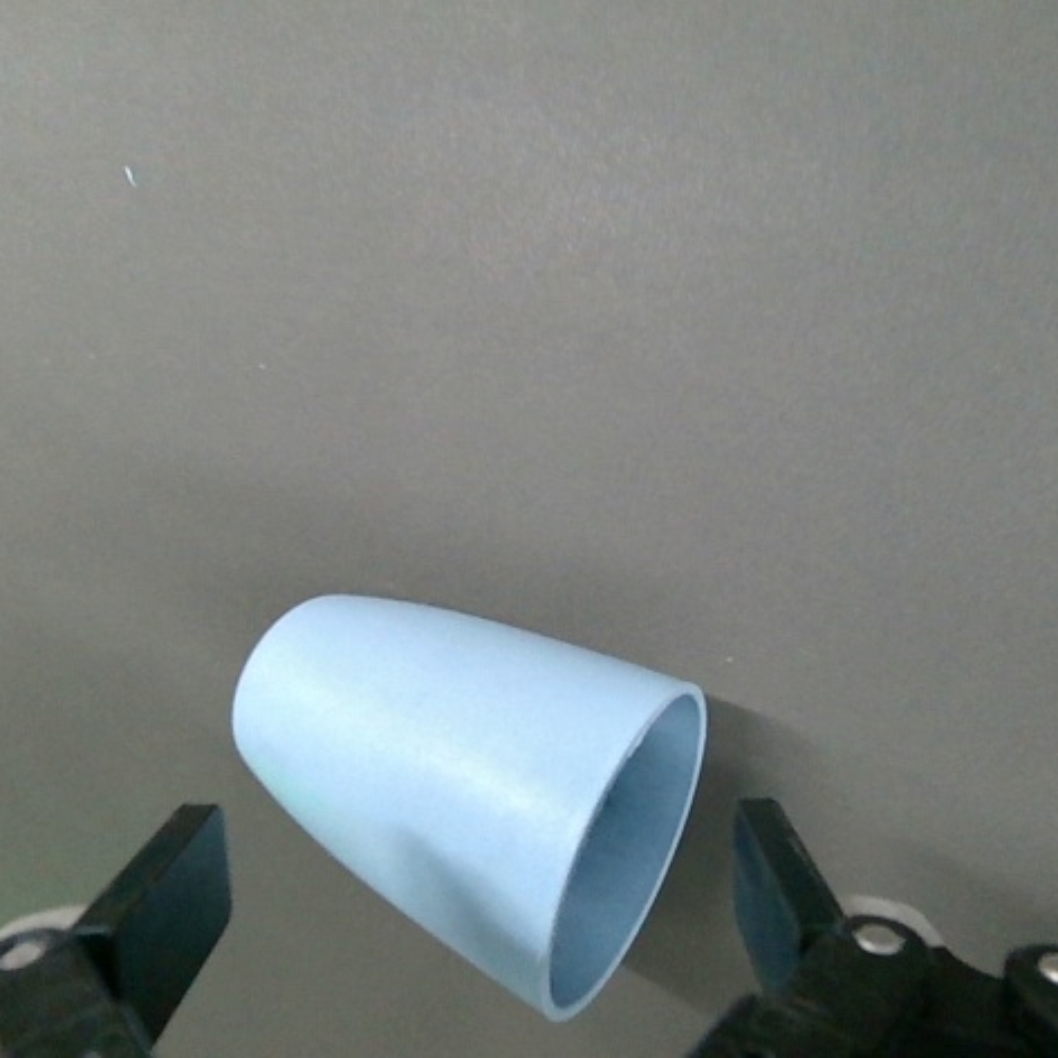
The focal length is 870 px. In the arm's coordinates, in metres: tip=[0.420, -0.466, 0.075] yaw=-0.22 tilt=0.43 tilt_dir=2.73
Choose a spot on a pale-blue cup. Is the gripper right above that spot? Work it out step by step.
Pale-blue cup: at (494, 772)
Going straight down, the gripper lands at: (483, 858)
Gap right in the image ~ 0.002 m
Gap up in the image ~ 0.016 m
Image right, in the arm's axes = (cos(yaw), sin(yaw)) = (cos(-0.22), sin(-0.22)) = (0.976, -0.218)
Image up, in the arm's axes = (-sin(yaw), cos(yaw)) = (0.218, 0.976)
Move = gap right * image right + gap up * image up = 0.002 * (0.976, -0.218) + 0.016 * (0.218, 0.976) = (0.005, 0.015) m
New position = tip + move = (0.420, -0.466) + (0.005, 0.015) = (0.425, -0.451) m
Distance to move = sqrt(0.005**2 + 0.015**2) = 0.016 m
Lined up (within 0.02 m)? 0.016 < 0.02, so yes
